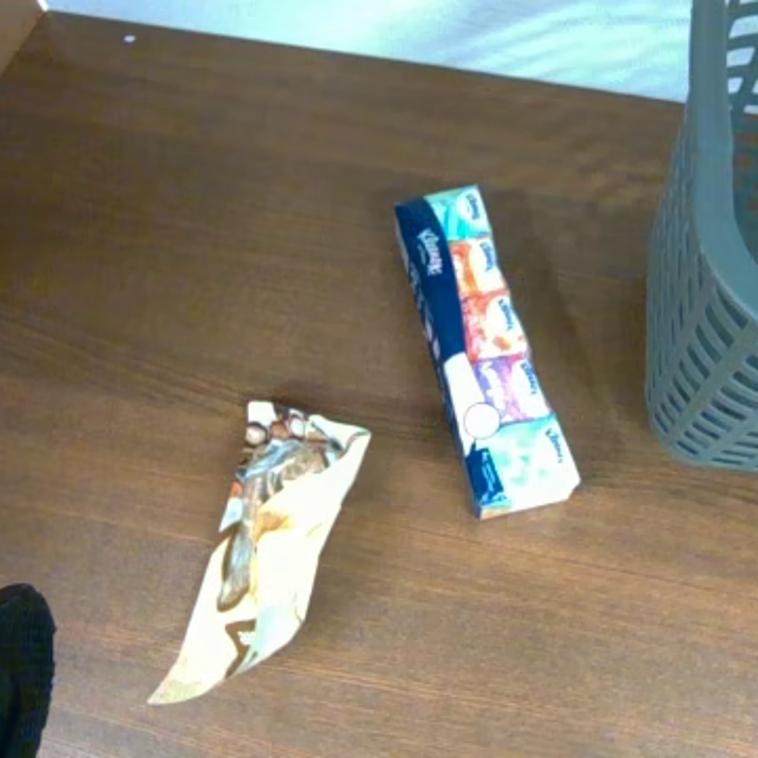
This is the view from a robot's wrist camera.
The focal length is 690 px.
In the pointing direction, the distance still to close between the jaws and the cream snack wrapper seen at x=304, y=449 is 34 centimeters.
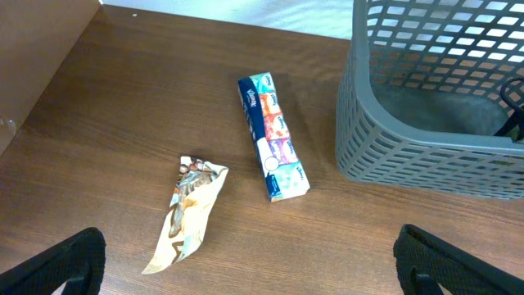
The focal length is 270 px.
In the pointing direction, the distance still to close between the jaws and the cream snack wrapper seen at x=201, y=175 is 34 centimeters.
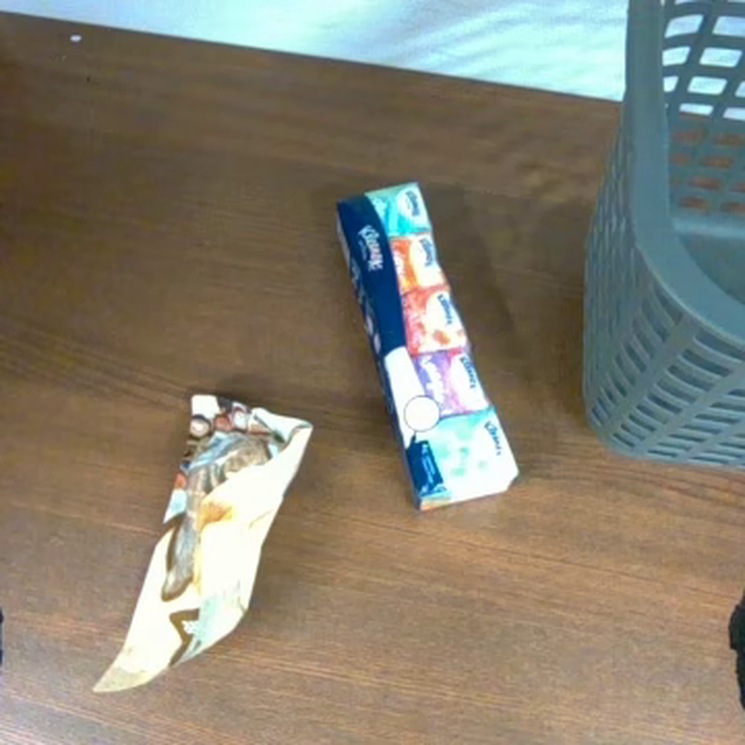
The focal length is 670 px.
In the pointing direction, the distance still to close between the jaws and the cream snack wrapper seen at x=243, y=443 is 34 centimeters.
